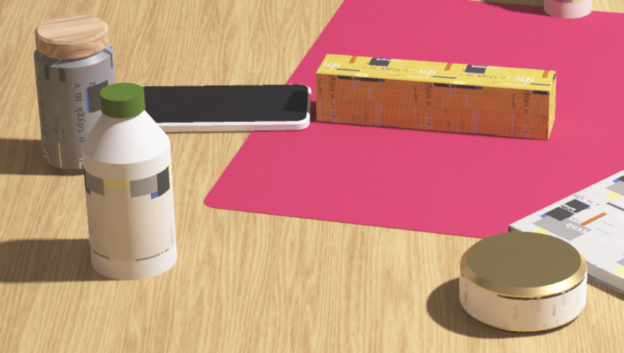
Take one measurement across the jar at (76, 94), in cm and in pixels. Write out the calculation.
Physical size: about 12.1 cm
Edge pixels: (70, 14), (82, 172)
Size in pixels = sqrt((82 - 70)^2 + (172 - 14)^2) = 158 px
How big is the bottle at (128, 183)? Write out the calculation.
Physical size: about 13.9 cm
Edge pixels: (121, 82), (135, 280)
Size in pixels = sqrt((135 - 121)^2 + (280 - 82)^2) = 198 px
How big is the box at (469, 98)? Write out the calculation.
Physical size: about 19.0 cm
Edge pixels: (315, 87), (554, 105)
Size in pixels = sqrt((554 - 315)^2 + (105 - 87)^2) = 240 px
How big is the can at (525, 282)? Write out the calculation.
Physical size: about 8.3 cm
Edge pixels: (460, 282), (586, 282)
Size in pixels = 586 - 460 = 126 px
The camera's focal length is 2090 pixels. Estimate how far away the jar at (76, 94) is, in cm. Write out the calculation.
Distance = focal length * physical size / size in pixels = 2090 * 12.1 / 158 = 160.1 cm
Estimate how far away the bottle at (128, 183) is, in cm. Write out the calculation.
Distance = focal length * physical size / size in pixels = 2090 * 13.9 / 198 = 146.7 cm
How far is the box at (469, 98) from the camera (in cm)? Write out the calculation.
Distance = focal length * physical size / size in pixels = 2090 * 19.0 / 240 = 165.5 cm
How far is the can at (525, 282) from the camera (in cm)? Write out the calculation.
Distance = focal length * physical size / size in pixels = 2090 * 8.3 / 126 = 137.7 cm
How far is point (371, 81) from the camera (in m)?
1.652
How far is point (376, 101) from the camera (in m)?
1.659
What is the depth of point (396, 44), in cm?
181.4
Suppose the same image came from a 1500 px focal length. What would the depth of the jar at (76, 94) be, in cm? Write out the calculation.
Distance = focal length * physical size / size in pixels = 1500 * 12.1 / 158 = 114.9 cm
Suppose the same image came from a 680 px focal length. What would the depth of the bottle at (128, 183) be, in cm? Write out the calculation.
Distance = focal length * physical size / size in pixels = 680 * 13.9 / 198 = 47.7 cm
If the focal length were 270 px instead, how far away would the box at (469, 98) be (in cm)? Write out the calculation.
Distance = focal length * physical size / size in pixels = 270 * 19.0 / 240 = 21.4 cm
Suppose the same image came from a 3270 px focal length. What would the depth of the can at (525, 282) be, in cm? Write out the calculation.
Distance = focal length * physical size / size in pixels = 3270 * 8.3 / 126 = 215.4 cm
